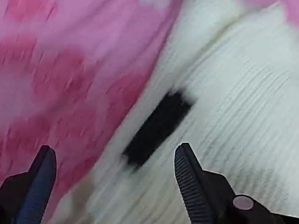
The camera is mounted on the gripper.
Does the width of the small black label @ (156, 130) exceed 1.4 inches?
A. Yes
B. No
B
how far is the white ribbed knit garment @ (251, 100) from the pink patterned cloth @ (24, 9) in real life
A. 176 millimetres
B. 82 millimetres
A
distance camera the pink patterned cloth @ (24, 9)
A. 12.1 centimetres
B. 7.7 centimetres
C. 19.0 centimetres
C
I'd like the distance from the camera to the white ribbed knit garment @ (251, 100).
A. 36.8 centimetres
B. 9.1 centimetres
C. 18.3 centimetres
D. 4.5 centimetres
C
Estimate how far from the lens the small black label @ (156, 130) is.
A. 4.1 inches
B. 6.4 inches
B
